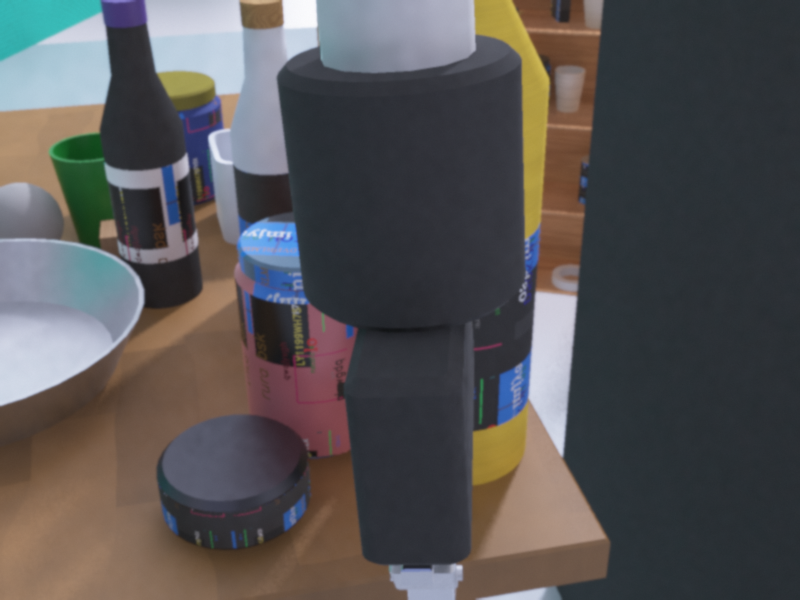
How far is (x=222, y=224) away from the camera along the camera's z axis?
87.1 centimetres

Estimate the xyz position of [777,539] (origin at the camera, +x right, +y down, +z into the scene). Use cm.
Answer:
(38.5, 24.4, 101.4)

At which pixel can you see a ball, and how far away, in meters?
(29,213), 0.805 meters

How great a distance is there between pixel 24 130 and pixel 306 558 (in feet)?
2.531

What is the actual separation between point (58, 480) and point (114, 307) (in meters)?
0.174

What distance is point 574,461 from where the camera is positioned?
1602mm

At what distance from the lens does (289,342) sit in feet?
1.848

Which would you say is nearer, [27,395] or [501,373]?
[501,373]

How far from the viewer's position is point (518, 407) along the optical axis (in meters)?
0.580

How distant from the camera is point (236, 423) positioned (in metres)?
0.585

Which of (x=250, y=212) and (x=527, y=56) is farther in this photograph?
(x=250, y=212)

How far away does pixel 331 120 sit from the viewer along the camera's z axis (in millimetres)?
254

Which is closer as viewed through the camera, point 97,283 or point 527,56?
point 527,56

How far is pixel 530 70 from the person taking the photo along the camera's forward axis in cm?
48.6

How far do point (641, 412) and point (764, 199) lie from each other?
0.430 m

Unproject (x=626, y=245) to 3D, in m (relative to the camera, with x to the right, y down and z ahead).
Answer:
(0.297, -0.071, 1.302)

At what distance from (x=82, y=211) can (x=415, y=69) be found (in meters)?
0.644

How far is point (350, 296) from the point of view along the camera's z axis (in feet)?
0.903
